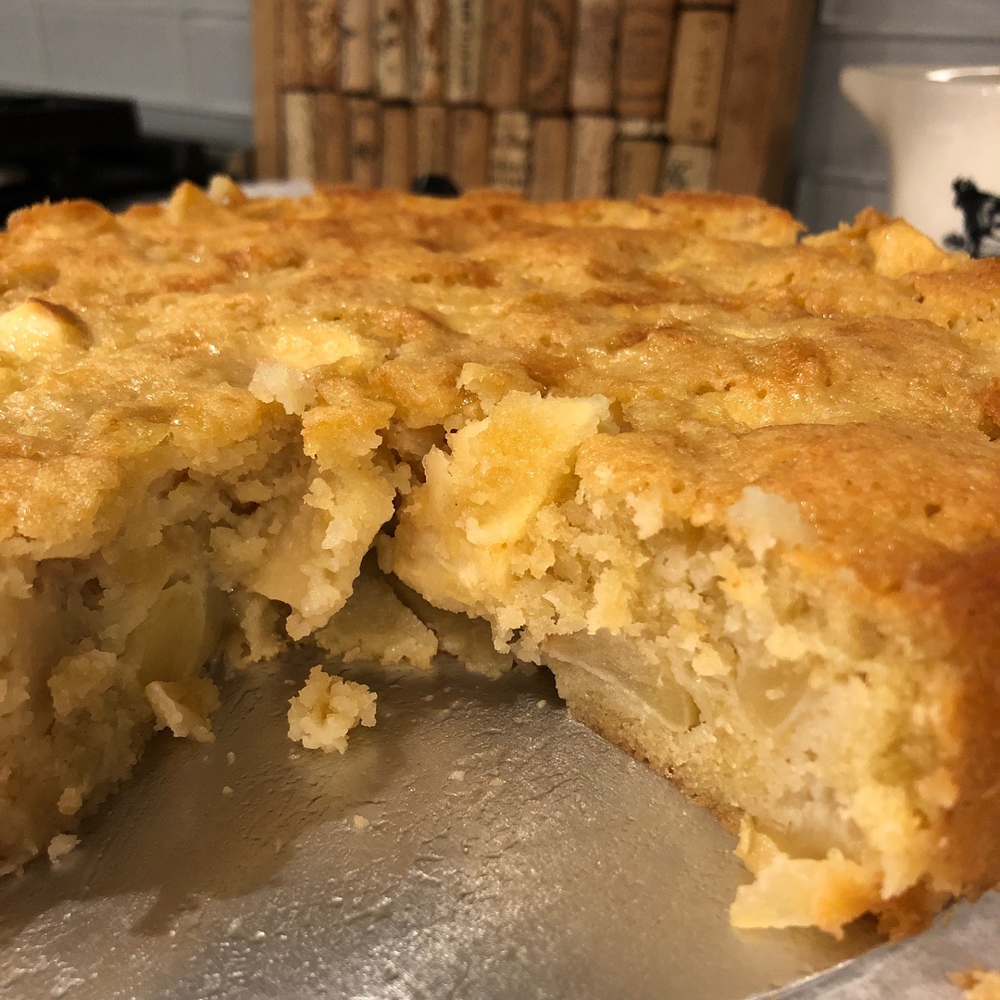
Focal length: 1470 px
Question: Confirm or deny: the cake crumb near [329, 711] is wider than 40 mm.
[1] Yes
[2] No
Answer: 2

